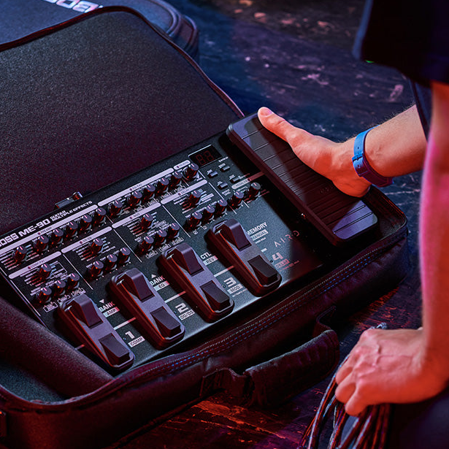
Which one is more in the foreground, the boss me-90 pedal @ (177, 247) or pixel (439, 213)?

pixel (439, 213)

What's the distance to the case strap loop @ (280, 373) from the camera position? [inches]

roughly 42 inches

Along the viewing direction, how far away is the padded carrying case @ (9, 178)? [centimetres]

roughly 120 centimetres

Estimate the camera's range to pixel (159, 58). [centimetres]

roughly 136 centimetres

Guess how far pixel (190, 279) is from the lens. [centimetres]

roughly 110 centimetres

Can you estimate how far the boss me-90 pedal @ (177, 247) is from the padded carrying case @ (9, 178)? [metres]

roughly 0.24 metres

